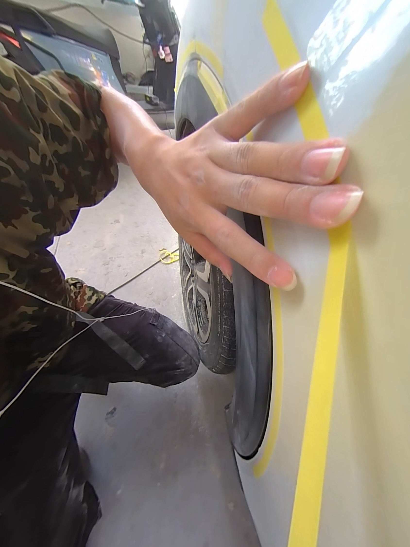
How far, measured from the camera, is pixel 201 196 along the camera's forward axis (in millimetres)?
126

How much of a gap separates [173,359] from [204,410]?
320 millimetres

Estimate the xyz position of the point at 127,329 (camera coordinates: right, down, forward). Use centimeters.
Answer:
(-21.9, 15.8, 48.6)

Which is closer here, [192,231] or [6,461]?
[192,231]

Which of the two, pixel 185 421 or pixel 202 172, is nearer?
pixel 202 172

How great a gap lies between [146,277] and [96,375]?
55.8 centimetres

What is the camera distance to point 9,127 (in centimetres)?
15.9

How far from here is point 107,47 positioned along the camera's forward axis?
43.72 inches

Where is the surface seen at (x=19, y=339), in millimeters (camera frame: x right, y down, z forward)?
(-278, 98, 258)

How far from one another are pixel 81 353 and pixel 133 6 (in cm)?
264.9

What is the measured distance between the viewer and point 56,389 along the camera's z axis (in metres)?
0.364

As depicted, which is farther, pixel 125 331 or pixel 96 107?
pixel 125 331

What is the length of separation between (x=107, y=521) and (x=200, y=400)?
0.385 meters

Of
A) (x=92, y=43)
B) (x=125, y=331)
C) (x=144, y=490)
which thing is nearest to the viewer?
(x=125, y=331)

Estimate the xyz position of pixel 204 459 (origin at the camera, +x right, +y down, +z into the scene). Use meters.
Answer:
(0.000, 0.633, 0.588)

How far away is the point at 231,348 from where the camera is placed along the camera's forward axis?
1.171 feet

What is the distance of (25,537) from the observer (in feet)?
0.703

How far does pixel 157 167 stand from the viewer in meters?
0.161

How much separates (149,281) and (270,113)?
2.977 ft

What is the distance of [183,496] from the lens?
539 millimetres

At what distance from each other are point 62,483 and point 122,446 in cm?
41.5

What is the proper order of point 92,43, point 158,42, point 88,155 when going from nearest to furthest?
point 88,155
point 92,43
point 158,42

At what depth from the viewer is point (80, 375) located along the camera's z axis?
0.404 metres
